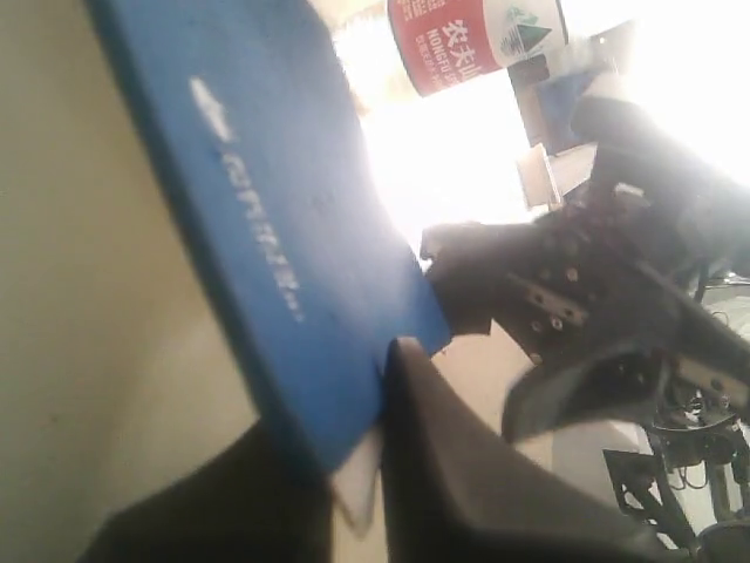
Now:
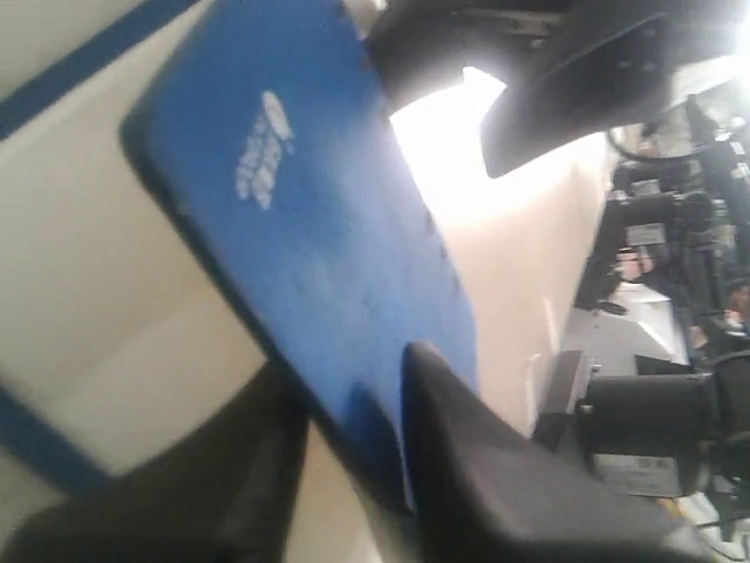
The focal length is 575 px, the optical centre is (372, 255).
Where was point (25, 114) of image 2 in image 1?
out of view
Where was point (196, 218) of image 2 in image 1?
moved
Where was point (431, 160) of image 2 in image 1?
hidden
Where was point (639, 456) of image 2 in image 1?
out of view
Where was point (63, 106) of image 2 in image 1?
out of view
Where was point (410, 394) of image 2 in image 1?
on the gripper
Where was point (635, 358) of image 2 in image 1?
[603, 454]
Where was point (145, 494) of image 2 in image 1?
on the gripper
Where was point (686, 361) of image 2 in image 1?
[650, 452]
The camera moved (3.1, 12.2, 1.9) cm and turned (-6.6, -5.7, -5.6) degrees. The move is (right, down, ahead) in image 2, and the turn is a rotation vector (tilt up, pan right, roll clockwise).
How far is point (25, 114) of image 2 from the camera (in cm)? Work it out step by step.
In image 1: out of view, so can't triangulate
Estimated depth ≈ 12.0 cm
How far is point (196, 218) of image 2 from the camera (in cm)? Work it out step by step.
In image 1: it moved, so can't triangulate
Estimated depth ≈ 7.0 cm
